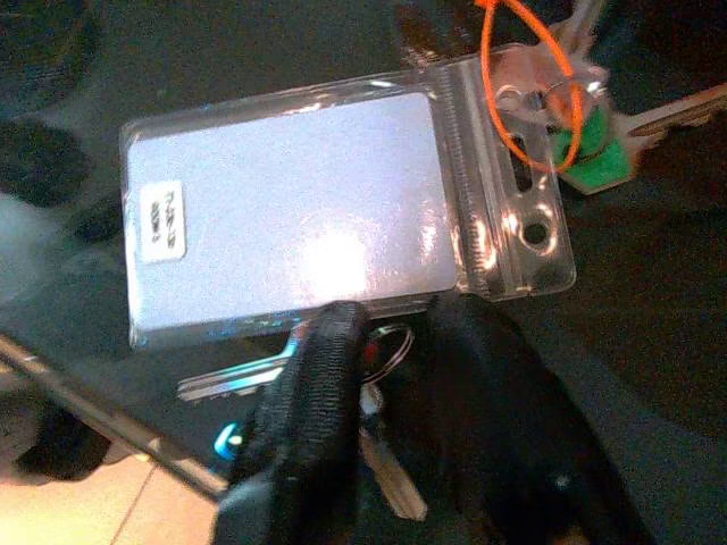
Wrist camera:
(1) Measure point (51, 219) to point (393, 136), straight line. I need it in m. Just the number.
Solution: 0.106
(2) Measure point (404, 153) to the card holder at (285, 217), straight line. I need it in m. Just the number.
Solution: 0.032
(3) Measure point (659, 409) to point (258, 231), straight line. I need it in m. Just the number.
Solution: 0.107
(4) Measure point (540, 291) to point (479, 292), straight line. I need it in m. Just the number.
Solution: 0.016
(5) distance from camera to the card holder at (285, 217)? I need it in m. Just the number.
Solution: 0.110
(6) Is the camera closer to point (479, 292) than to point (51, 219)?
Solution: Yes.
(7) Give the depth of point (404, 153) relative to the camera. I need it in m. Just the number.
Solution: 0.109
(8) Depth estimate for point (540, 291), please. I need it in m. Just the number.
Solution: 0.115
